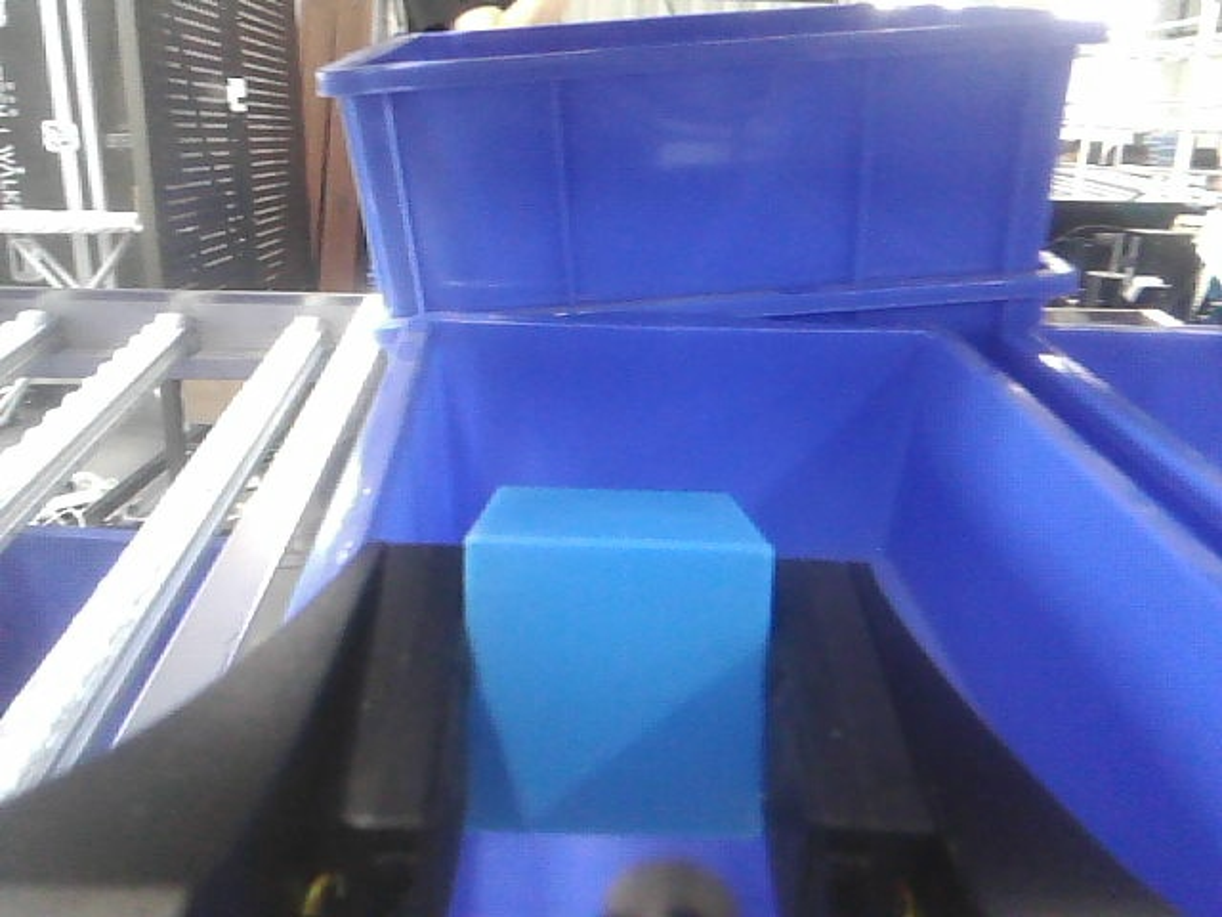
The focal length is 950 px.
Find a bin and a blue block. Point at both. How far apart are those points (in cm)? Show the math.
Bin: at (783, 151), depth ≈ 58.7 cm
Blue block: at (621, 602), depth ≈ 10.5 cm
Offset across the image ≈ 21.9 cm
Depth offset = 58.7 − 10.5 = 48.2 cm
Distance = √(offset across the image² + depth offset²) = √(21.9² + 48.2²) = 52.9 cm
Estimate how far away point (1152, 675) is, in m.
0.394
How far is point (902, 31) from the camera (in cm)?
53.6
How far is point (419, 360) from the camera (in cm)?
54.1
